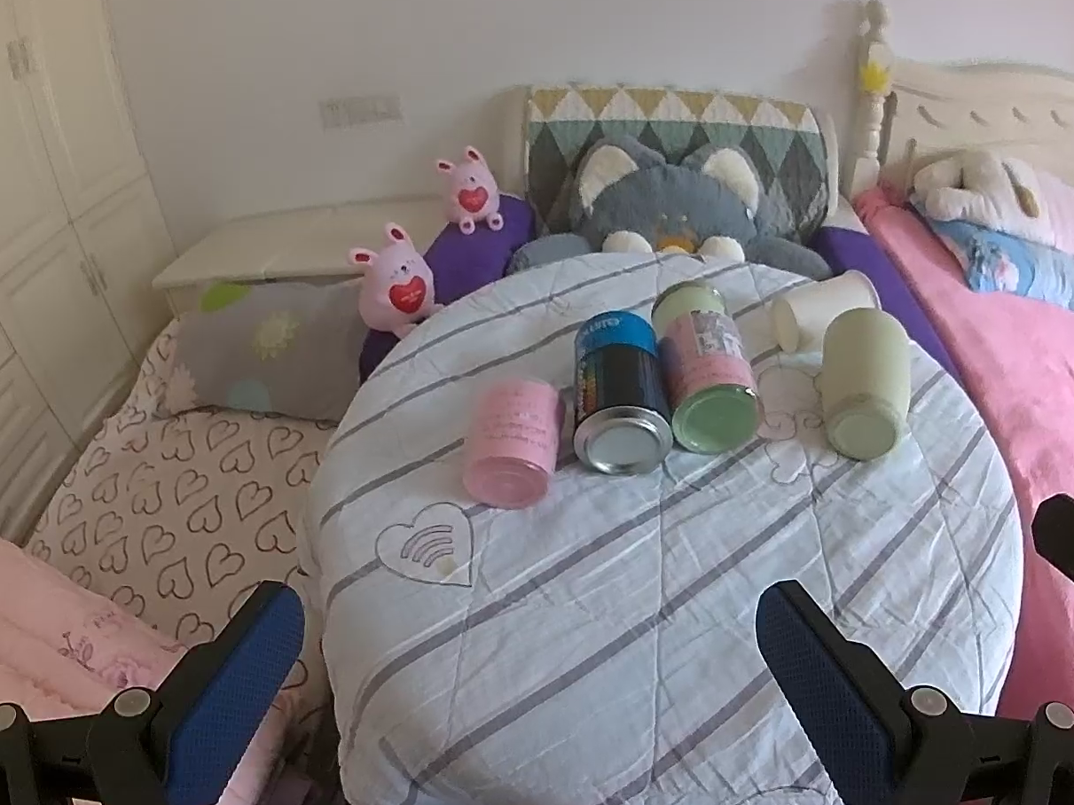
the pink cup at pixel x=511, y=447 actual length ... 83 millimetres.
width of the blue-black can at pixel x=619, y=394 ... 58 millimetres.
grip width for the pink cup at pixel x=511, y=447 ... 56 millimetres.
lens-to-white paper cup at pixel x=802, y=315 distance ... 413 millimetres.
